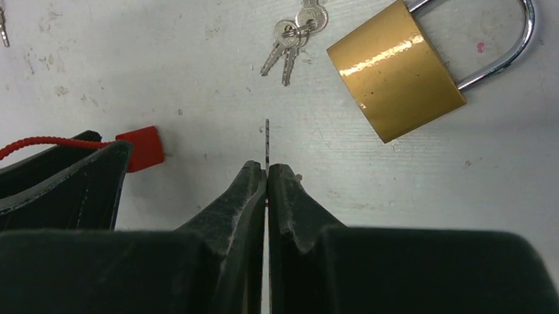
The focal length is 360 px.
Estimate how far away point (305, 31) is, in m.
0.229
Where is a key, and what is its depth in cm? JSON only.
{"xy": [313, 16], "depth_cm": 22.4}
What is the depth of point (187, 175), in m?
0.315
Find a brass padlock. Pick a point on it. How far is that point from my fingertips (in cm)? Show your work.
Where the fingertips would meet: at (266, 167), depth ≈ 14.9 cm
Brass padlock: at (405, 90), depth ≈ 19.6 cm
Forward = object depth − fingertip depth = 19.6 − 14.9 = 4.7 cm
Right of the fingertips ≈ 7.6 cm
Down from the fingertips ≈ -3.6 cm
Straight-line distance = √(forward² + right² + down²) = √(4.7² + 7.6² + (-3.6)²) = 9.6 cm
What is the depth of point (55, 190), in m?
0.225
